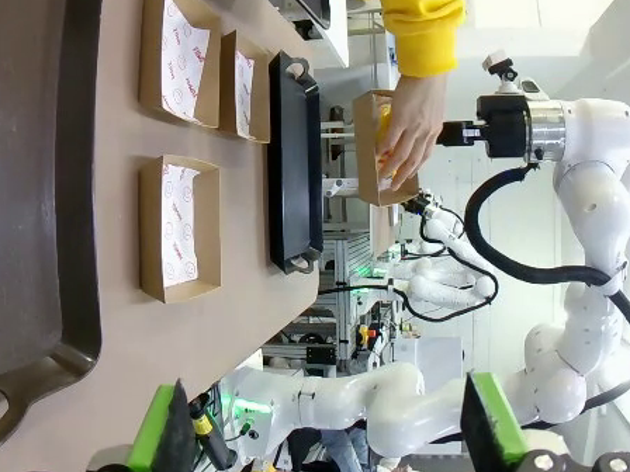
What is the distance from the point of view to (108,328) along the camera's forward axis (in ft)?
1.39

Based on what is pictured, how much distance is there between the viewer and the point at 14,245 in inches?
12.32

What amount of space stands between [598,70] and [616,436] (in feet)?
9.62

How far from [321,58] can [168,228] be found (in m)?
1.23

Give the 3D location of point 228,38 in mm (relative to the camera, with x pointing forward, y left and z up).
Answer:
(631, 115, 260)

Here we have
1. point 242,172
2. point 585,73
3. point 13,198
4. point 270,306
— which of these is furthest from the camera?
point 585,73

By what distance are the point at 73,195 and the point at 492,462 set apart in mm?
353

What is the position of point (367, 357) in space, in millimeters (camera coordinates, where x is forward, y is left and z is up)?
(2762, -291, -676)

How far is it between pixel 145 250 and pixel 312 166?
26.28 inches

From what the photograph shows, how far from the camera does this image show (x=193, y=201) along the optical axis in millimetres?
588

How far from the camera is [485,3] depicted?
427.9 centimetres

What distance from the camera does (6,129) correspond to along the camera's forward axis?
0.30m

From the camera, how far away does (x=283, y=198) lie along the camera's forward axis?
2.967ft

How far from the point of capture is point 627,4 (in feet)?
9.69

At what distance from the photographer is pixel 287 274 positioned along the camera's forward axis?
2.830ft

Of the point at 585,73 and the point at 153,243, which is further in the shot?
the point at 585,73

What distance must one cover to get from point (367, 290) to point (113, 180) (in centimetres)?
244.5

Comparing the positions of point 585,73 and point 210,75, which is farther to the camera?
point 585,73

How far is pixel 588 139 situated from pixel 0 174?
64.8 centimetres

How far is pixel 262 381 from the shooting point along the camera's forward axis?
1.05 m

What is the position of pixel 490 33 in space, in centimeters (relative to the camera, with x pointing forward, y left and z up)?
(435.9, -165.4, 191.7)

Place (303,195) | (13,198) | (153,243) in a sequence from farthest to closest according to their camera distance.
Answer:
(303,195) > (153,243) > (13,198)

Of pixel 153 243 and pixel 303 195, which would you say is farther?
pixel 303 195
